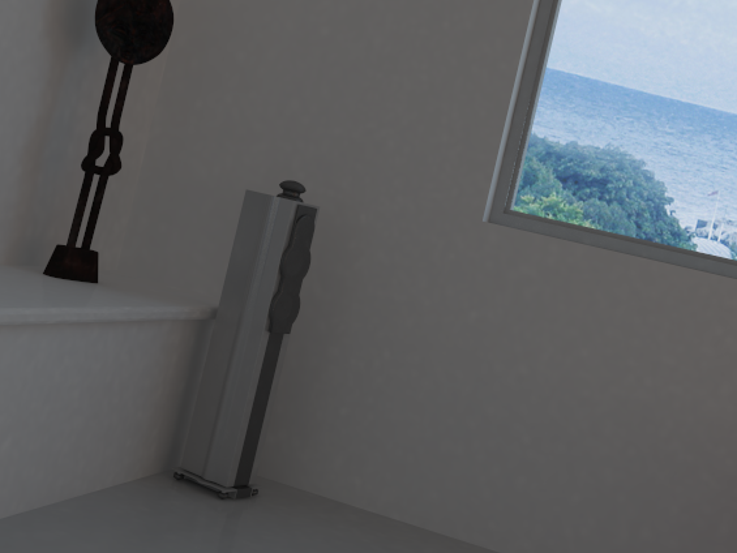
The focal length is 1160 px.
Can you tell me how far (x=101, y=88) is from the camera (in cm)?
449

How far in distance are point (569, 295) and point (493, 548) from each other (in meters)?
0.99

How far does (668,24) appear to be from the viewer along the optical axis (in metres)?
4.38

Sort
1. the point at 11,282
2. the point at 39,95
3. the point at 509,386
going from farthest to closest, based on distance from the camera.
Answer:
the point at 509,386, the point at 39,95, the point at 11,282

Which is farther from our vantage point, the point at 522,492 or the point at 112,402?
the point at 522,492

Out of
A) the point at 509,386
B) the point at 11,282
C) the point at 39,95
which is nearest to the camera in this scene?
the point at 11,282

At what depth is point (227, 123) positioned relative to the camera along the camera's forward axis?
15.8 ft

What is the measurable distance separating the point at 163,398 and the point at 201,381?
153mm

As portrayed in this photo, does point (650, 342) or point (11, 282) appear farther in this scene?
point (650, 342)

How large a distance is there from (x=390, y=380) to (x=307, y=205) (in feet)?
2.60

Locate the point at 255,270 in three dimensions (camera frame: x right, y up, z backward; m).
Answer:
(-0.42, 0.02, -4.25)

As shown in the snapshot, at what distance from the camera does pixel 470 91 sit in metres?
4.48

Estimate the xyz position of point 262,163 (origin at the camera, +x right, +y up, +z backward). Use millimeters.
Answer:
(-434, 465, -4747)

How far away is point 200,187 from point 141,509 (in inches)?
57.8

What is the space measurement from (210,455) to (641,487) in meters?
1.57

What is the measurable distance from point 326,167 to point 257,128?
0.35m

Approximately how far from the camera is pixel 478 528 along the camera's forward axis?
14.6ft

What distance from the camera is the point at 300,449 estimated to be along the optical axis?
15.3ft

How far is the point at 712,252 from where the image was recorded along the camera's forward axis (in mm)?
4310

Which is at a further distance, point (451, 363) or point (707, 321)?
point (451, 363)

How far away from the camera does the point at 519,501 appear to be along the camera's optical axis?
439cm

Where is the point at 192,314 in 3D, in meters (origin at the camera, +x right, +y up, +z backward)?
(-0.64, -0.14, -4.24)

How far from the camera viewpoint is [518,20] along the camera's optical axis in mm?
4427
